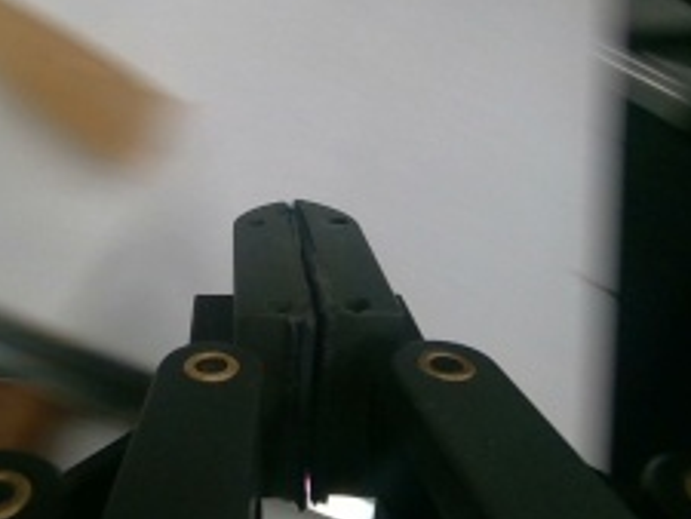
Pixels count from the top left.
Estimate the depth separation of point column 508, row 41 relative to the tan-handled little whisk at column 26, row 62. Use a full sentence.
The front-to-back separation from the tan-handled little whisk at column 26, row 62 back to point column 508, row 41 is 7.4 centimetres.

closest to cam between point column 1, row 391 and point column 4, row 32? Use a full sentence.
Comparing point column 1, row 391 and point column 4, row 32, the smaller distance from the camera belongs to point column 1, row 391.

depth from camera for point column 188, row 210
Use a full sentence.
The camera is separated from point column 188, row 210 by 13.7 centimetres.

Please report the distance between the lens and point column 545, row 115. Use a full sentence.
The photo places point column 545, row 115 at a depth of 19.4 centimetres.

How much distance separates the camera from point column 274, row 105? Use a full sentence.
Point column 274, row 105 has a depth from the camera of 15.7 centimetres.

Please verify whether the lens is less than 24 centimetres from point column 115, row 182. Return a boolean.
True

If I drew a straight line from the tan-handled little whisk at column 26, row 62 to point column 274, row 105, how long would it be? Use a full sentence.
A straight line from the tan-handled little whisk at column 26, row 62 to point column 274, row 105 would be 5.7 centimetres long.

